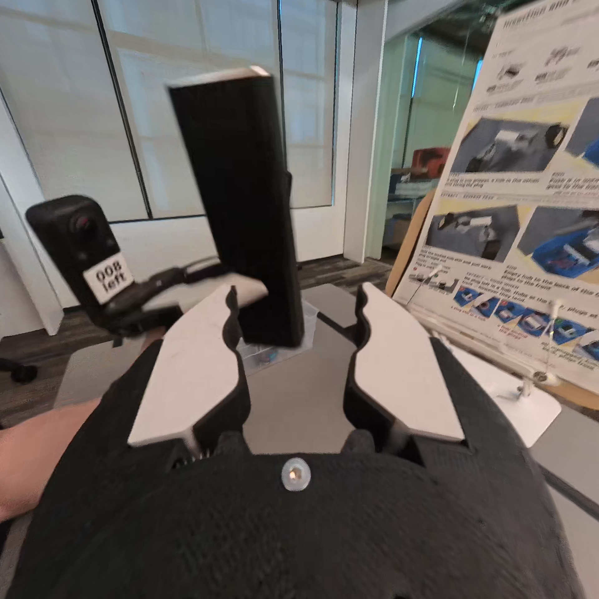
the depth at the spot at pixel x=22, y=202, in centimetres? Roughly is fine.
195 centimetres
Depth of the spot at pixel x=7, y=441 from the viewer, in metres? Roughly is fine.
0.29 metres
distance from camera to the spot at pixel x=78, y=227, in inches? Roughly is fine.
7 inches
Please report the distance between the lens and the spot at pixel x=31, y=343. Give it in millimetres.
1893 millimetres
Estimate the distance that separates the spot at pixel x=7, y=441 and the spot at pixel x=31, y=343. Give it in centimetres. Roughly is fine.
233 centimetres
